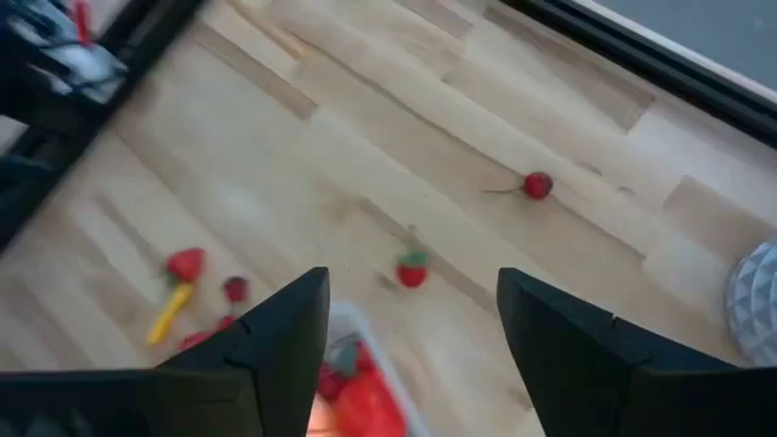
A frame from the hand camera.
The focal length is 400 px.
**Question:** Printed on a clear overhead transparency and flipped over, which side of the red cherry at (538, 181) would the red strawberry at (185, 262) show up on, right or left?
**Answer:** right

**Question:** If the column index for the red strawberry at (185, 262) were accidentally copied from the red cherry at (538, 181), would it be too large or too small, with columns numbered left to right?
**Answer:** too large

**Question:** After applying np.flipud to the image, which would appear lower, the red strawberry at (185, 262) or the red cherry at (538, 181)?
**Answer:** the red cherry

